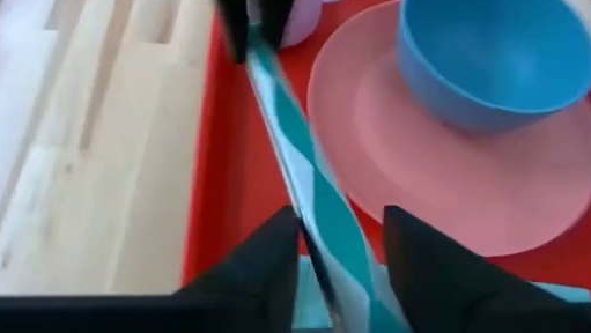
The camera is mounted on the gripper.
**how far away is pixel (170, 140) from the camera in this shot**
0.312 meters.

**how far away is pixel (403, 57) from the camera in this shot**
0.288 meters.

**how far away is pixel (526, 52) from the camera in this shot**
0.321 meters.

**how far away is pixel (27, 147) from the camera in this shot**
0.303 meters.

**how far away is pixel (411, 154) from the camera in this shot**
0.314 meters.

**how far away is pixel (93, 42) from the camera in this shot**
0.346 meters.

